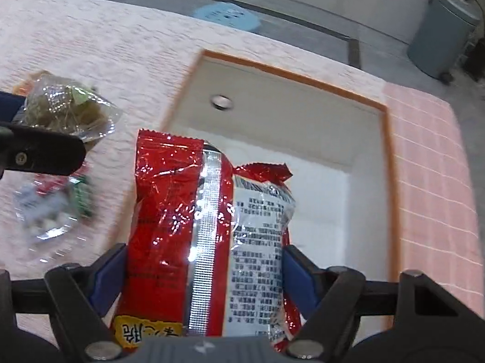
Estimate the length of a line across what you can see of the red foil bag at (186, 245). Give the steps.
Real size ≈ 5.9 cm
Edges: (130, 238), (281, 259)
Size in pixels = sqrt((281 - 130)^2 + (259 - 238)^2) = 152 px
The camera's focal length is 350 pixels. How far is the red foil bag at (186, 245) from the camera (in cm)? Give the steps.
Depth = focal length * real size / size in pixels = 350 * 5.9 / 152 = 13.6 cm
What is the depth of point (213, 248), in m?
0.129
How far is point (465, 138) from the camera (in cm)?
114.8
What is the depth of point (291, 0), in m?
1.577
